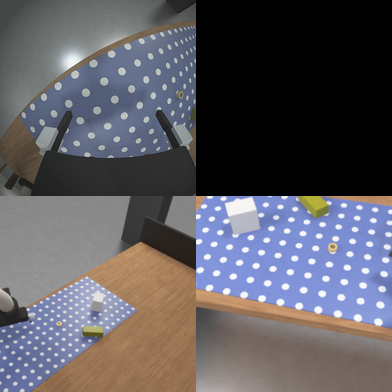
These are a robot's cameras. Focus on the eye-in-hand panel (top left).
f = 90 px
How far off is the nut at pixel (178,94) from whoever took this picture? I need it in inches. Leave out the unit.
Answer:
5.7
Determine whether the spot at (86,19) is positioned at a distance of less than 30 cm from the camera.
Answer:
no
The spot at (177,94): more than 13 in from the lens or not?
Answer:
no
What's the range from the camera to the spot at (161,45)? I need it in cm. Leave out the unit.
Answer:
13.7
